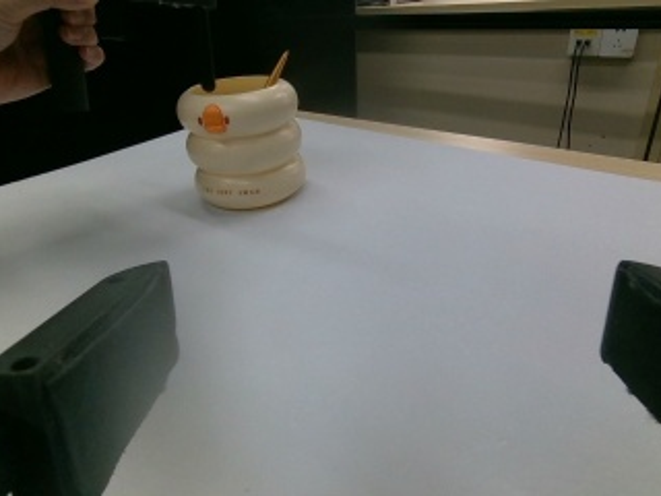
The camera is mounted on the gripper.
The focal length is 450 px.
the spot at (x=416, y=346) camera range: 23.8 cm
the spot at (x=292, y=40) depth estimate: 134.1 cm
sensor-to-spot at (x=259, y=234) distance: 36.3 cm
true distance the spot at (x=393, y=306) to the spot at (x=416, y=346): 3.6 cm
